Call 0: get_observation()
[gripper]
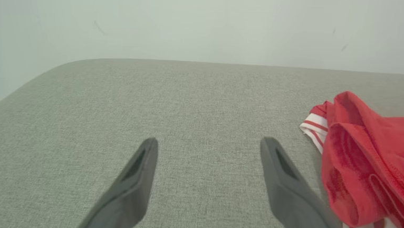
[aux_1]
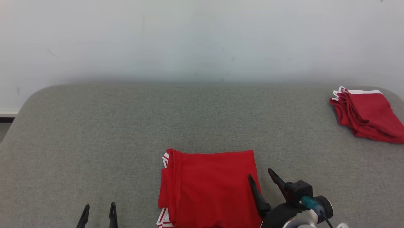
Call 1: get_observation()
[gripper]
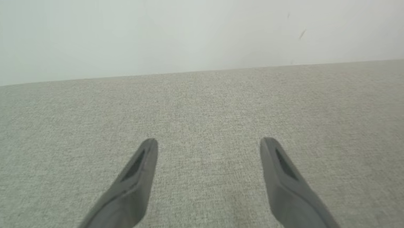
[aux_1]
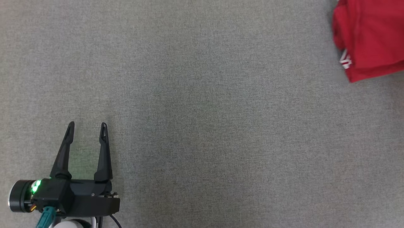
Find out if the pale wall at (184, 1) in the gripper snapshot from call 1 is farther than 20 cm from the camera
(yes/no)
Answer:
Yes.
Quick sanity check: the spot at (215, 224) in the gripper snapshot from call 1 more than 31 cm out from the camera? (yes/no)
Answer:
No.
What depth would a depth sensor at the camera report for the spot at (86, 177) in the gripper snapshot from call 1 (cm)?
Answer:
16.8 cm.
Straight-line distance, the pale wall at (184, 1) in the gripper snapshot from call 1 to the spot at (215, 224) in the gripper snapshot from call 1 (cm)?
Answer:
41.1 cm.
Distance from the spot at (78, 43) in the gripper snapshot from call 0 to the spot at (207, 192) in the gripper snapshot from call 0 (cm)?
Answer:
60.2 cm.
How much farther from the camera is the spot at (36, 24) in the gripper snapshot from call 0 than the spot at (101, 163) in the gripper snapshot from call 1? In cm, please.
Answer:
47.0 cm.
